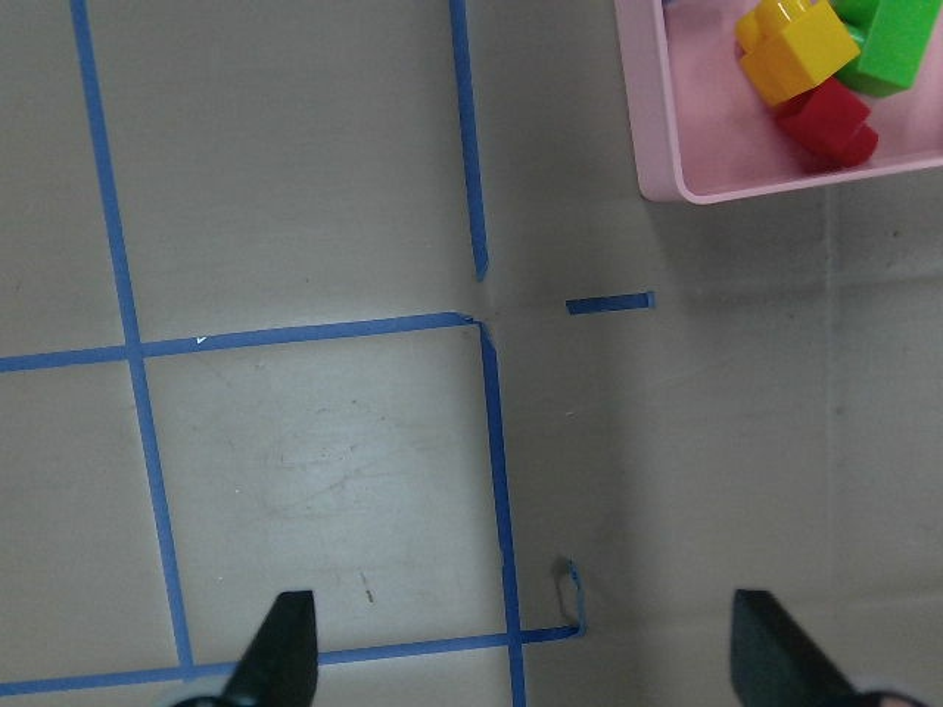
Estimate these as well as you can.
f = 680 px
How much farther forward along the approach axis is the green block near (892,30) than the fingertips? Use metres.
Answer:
0.284
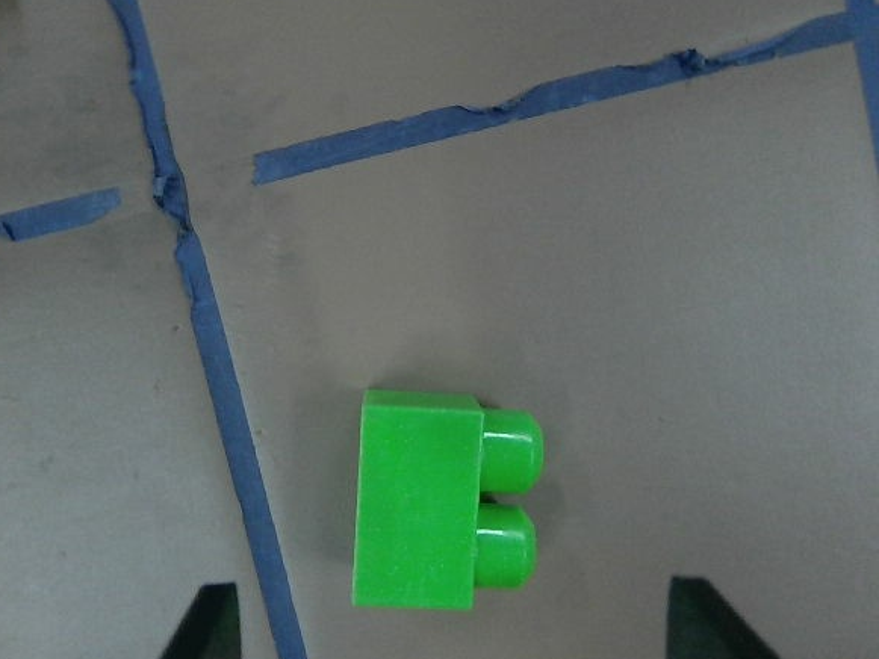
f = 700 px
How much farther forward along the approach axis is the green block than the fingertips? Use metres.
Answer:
0.055
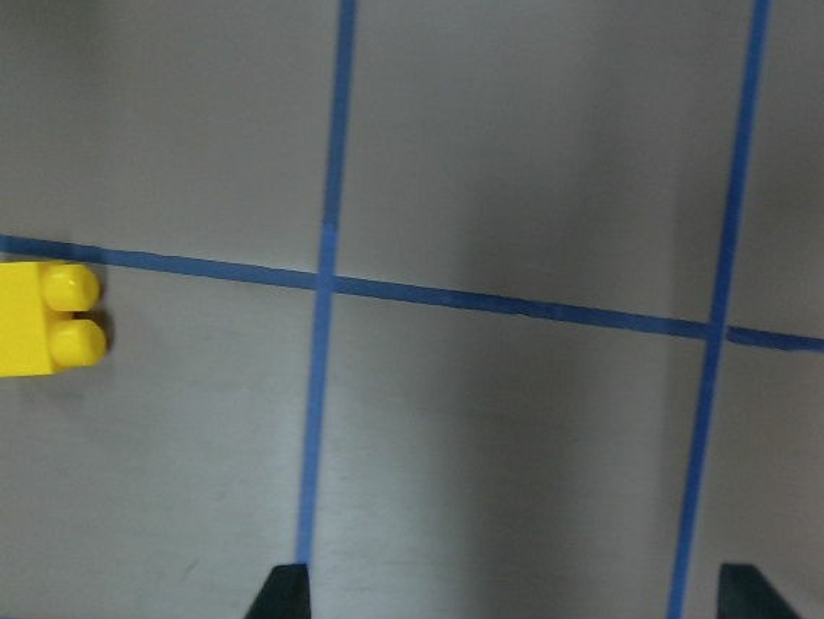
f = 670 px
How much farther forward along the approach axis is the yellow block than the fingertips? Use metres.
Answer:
0.208
